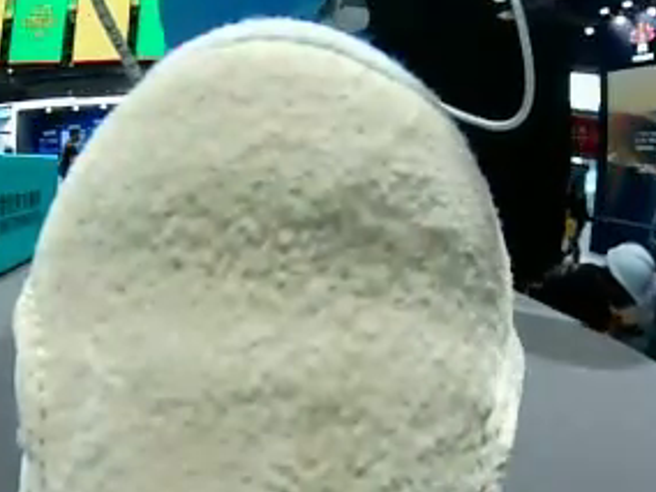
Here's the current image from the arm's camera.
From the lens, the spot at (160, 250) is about 2.0 in away.
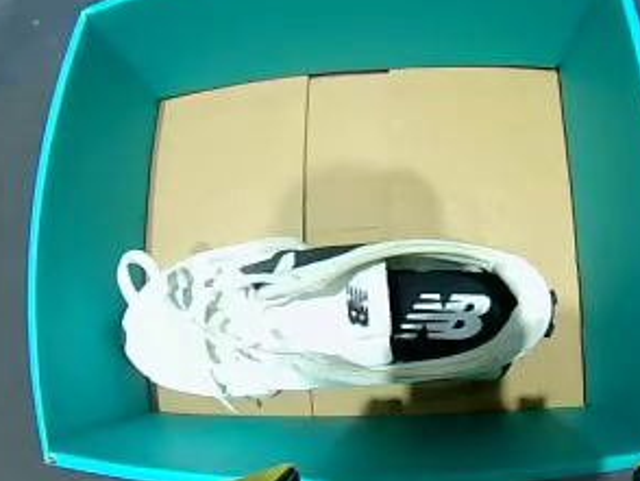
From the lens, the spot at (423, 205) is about 13.6 in away.
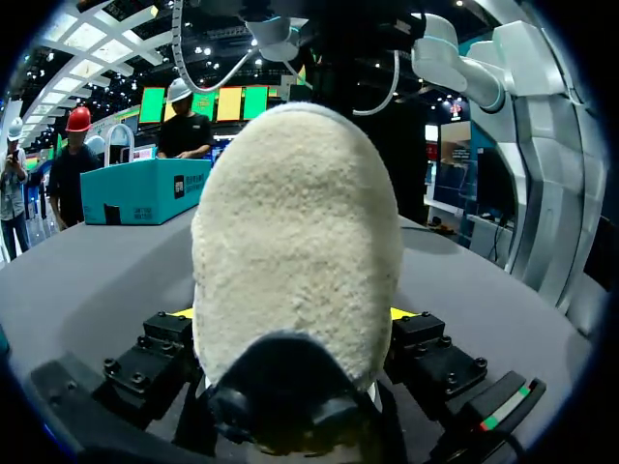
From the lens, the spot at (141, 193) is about 12.8 in away.
